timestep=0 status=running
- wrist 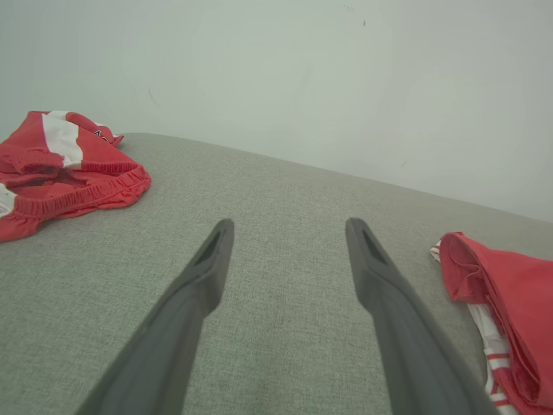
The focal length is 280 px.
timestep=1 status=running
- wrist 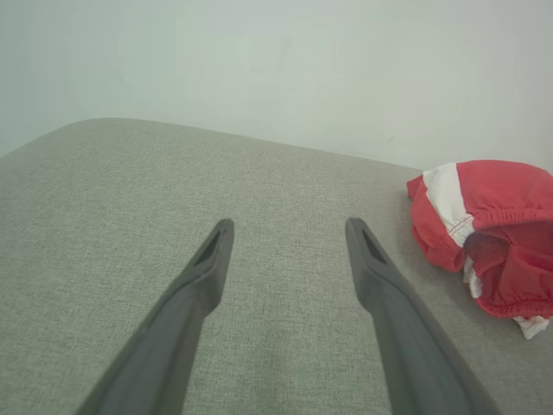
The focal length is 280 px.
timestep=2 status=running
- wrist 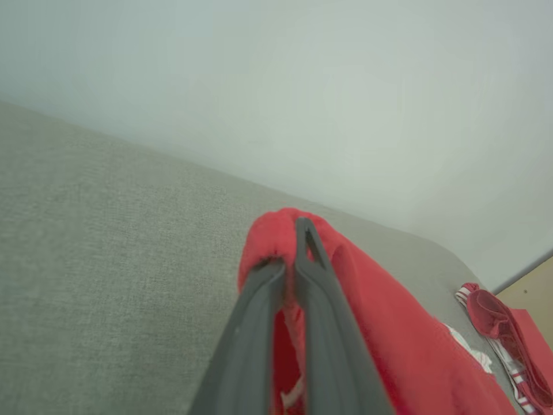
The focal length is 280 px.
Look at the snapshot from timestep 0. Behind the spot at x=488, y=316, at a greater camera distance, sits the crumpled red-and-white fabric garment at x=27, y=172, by 5.6 centimeters.
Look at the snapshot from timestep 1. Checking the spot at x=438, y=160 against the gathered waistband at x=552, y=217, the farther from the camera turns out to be the spot at x=438, y=160.
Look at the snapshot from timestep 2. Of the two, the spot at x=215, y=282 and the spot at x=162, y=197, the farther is the spot at x=162, y=197.
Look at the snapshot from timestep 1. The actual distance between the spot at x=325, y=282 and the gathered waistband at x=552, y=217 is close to 16.1 centimeters.
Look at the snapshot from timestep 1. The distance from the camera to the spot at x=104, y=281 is 19.8 centimeters.
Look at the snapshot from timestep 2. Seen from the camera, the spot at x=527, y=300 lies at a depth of 92.3 centimeters.
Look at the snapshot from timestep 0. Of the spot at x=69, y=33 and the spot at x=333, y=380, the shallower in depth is the spot at x=333, y=380.
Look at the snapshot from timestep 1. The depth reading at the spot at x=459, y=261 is 22.0 centimeters.
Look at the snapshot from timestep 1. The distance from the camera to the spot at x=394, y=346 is 6.2 centimeters.
